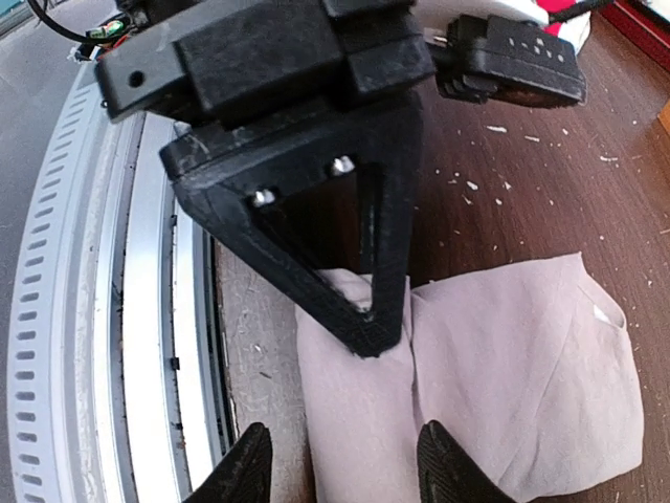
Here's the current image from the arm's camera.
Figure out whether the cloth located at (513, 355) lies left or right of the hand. Right
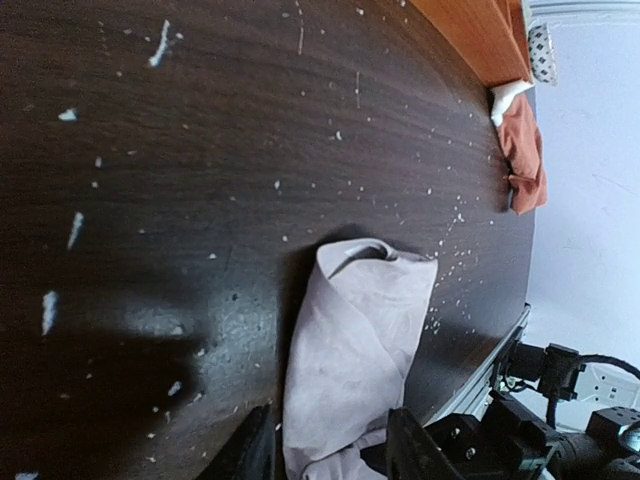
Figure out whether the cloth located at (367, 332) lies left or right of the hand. Right
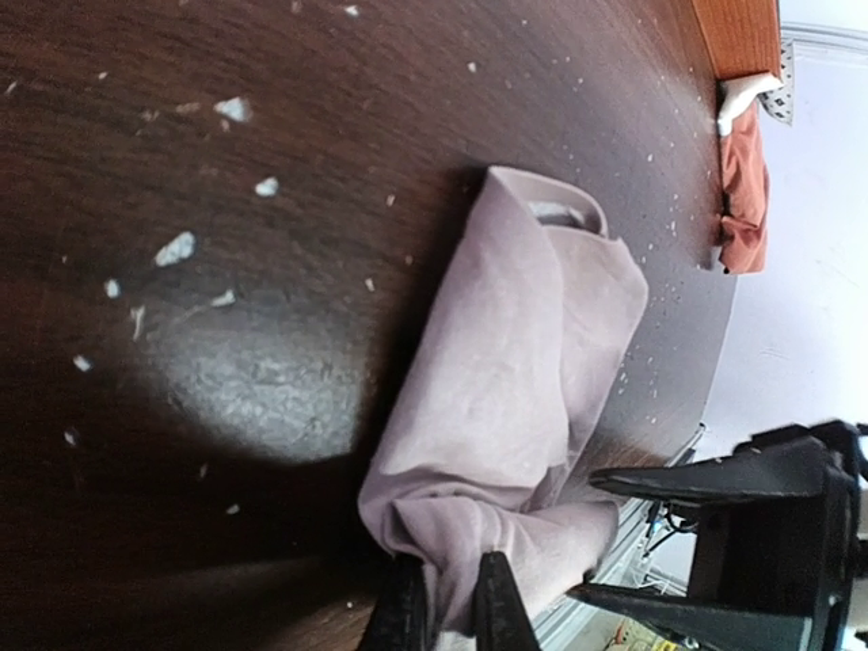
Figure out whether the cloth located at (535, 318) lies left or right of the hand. Right
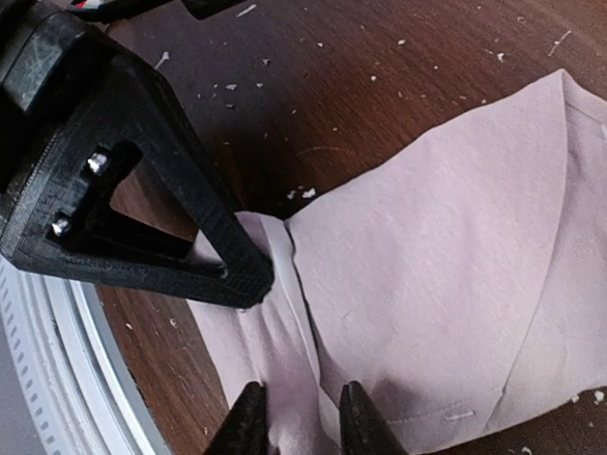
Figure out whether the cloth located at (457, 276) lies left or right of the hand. Right
